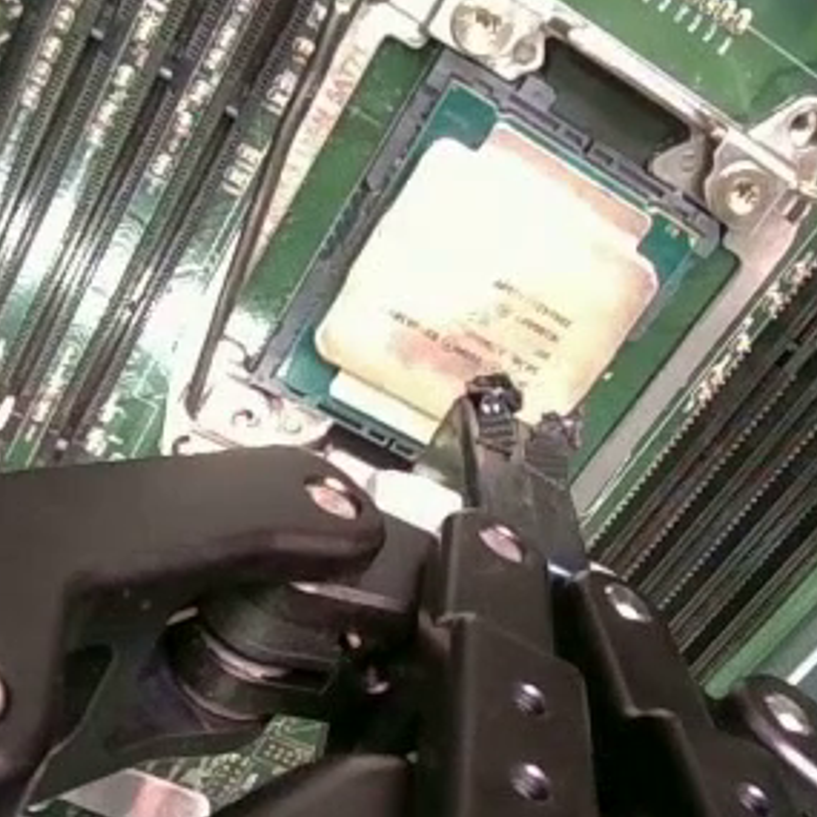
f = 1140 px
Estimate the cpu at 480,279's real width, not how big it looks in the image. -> Approx. 0.042 m.
